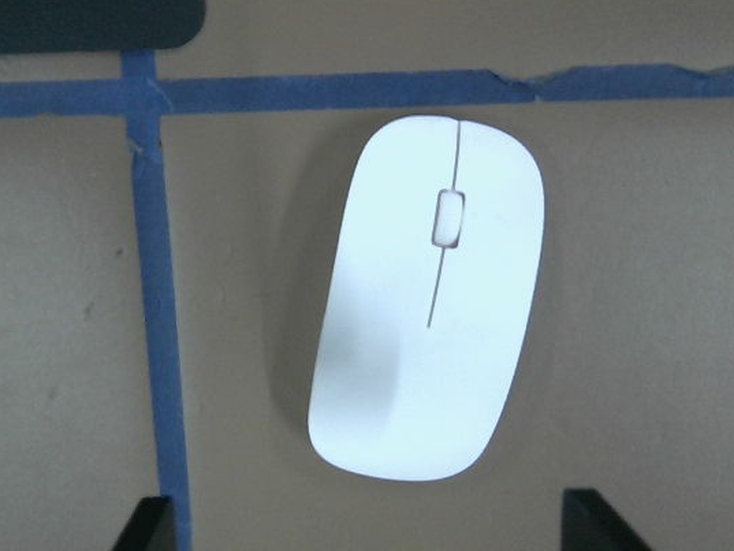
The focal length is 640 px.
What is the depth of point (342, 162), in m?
0.19
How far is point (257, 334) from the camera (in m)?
0.20
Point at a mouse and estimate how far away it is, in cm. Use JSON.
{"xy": [440, 235], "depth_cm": 17.5}
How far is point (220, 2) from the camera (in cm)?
17.9
